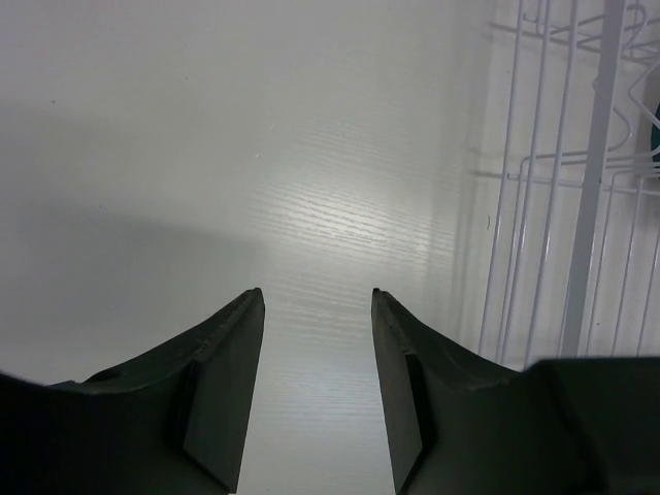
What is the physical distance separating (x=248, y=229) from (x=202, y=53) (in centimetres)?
11.0

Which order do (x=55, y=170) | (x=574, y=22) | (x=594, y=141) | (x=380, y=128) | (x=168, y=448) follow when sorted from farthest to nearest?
(x=574, y=22) → (x=380, y=128) → (x=55, y=170) → (x=594, y=141) → (x=168, y=448)

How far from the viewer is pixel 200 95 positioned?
0.244 metres

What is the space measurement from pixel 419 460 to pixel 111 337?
0.232 meters

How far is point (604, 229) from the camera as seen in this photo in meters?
0.350

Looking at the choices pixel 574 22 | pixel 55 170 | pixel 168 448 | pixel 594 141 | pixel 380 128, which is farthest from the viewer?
pixel 574 22

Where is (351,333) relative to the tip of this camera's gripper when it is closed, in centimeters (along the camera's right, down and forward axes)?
(1.9, 4.4, 14.3)

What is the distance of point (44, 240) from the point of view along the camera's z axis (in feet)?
0.758

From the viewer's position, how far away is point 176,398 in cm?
6.9

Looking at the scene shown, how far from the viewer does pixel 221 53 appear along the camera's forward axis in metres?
0.246

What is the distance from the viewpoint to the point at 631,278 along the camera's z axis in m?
0.367

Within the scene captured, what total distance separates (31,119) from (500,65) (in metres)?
0.312

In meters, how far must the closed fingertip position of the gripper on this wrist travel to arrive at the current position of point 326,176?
0.141

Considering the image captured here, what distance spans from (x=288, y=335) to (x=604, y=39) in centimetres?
24.7

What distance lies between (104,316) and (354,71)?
22.4 centimetres

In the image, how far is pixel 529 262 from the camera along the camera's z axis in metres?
0.332

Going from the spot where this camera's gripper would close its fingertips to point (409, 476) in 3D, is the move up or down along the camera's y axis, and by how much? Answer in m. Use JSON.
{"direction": "down", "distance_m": 0.030}

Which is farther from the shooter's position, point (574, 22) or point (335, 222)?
point (574, 22)

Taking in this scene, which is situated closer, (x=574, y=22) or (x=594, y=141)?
(x=594, y=141)

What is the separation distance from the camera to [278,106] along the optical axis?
0.850 ft

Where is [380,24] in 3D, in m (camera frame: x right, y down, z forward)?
(0.031, -0.152, 0.272)

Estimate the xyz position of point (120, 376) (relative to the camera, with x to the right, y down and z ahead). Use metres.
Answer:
(-0.038, 0.023, 0.070)

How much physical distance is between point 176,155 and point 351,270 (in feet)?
0.448

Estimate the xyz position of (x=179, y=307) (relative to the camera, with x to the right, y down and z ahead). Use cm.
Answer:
(-9.7, 3.8, 25.5)

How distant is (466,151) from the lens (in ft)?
0.993

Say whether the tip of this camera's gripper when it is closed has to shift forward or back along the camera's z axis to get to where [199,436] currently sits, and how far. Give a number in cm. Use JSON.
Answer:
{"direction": "back", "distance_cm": 6.9}

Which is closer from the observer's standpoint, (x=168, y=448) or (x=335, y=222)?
(x=168, y=448)
